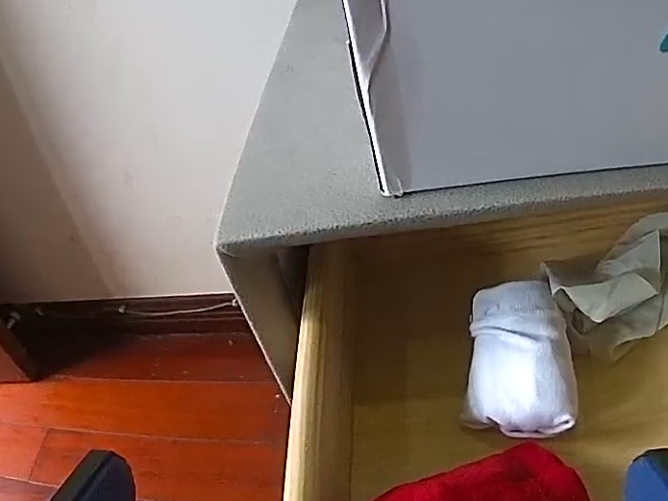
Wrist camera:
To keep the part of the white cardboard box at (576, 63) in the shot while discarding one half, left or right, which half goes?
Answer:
Left
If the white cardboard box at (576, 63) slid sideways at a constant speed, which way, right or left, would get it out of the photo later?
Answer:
Left
